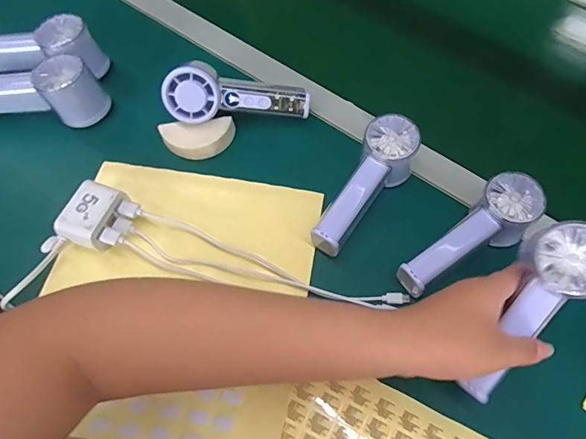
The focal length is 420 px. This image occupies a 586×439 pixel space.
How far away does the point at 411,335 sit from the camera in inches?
10.59

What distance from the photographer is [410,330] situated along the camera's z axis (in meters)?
0.27

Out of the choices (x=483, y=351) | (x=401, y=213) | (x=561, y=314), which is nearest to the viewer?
(x=483, y=351)

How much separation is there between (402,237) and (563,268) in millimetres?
178

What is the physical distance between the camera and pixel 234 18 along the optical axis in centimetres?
181.2

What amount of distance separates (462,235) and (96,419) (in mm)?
342

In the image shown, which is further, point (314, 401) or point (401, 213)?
point (401, 213)

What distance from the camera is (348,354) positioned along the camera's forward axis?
27.1 cm

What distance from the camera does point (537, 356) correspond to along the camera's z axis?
11.40 inches

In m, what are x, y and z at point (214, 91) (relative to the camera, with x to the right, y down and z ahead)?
(-0.080, -0.134, 0.446)

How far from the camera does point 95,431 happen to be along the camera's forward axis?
339mm

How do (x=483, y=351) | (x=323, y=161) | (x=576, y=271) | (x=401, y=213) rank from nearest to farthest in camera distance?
(x=483, y=351)
(x=576, y=271)
(x=401, y=213)
(x=323, y=161)

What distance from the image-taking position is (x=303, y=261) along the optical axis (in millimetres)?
411

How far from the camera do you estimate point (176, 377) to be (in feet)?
0.86

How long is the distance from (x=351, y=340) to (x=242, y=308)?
73 mm

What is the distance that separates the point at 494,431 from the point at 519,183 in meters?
0.23

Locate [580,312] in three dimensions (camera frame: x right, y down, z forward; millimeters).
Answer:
(274, 89, 379)

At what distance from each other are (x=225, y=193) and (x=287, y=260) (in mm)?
97

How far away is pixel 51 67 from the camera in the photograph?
1.529 feet

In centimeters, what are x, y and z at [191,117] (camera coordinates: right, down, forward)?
(-10.6, -10.8, 45.5)

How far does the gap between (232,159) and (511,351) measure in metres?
0.35

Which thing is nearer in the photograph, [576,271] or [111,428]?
[576,271]
